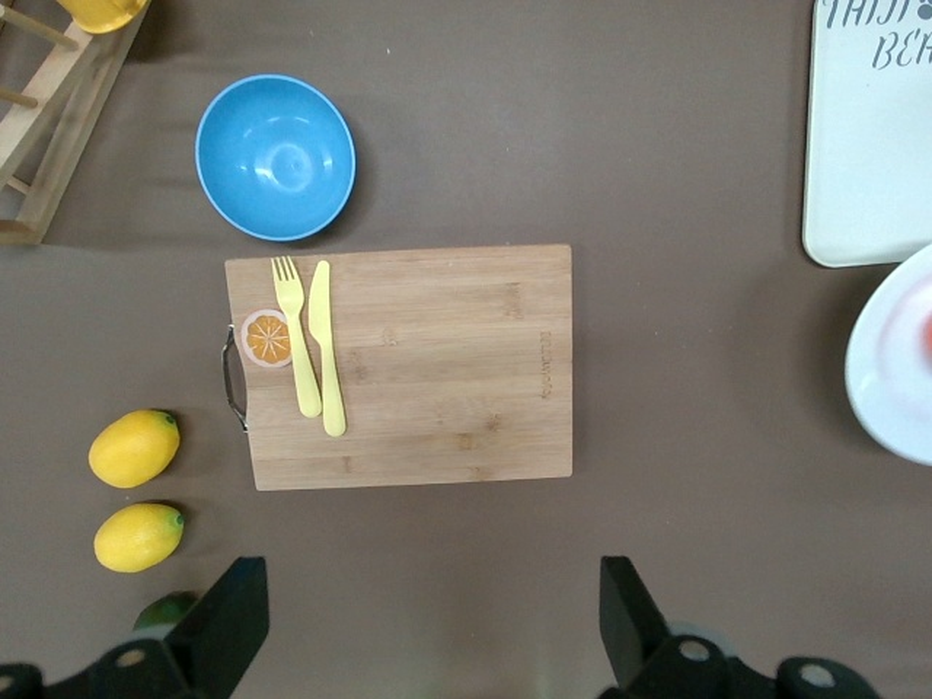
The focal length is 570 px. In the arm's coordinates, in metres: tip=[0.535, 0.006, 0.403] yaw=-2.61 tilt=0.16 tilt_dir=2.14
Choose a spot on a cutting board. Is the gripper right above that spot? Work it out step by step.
Cutting board: at (455, 338)
Going straight down, the gripper lands at: (456, 319)
Gap right in the image ~ -0.002 m
Gap up in the image ~ -0.019 m
Image right, in the arm's axes = (cos(yaw), sin(yaw)) = (cos(-2.61), sin(-2.61)) = (-0.862, -0.507)
Image up, in the arm's axes = (-sin(yaw), cos(yaw)) = (0.507, -0.862)
Move = gap right * image right + gap up * image up = -0.002 * (-0.862, -0.507) + (-0.019) * (0.507, -0.862) = (-0.008, 0.017) m
Goal = tip + move = (0.535, 0.006) + (-0.008, 0.017) = (0.527, 0.023) m
Length of the move = sqrt((-0.008)**2 + 0.017**2) = 0.019 m
Lined up (within 0.02 m)? 0.019 < 0.02, so yes
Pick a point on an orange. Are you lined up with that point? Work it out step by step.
Orange: at (267, 345)
Going straight down, the gripper lands at: (456, 319)
Gap right in the image ~ -0.182 m
Gap up in the image ~ -0.020 m
Image right, in the arm's axes = (cos(yaw), sin(yaw)) = (cos(-2.61), sin(-2.61)) = (-0.862, -0.507)
Image up, in the arm's axes = (-sin(yaw), cos(yaw)) = (0.507, -0.862)
Move = gap right * image right + gap up * image up = -0.182 * (-0.862, -0.507) + (-0.020) * (0.507, -0.862) = (0.147, 0.110) m
Goal = tip + move = (0.535, 0.006) + (0.147, 0.110) = (0.682, 0.116) m
Length of the move = sqrt(0.147**2 + 0.110**2) = 0.184 m
Lined up (within 0.02 m)? 0.184 >= 0.02, so no
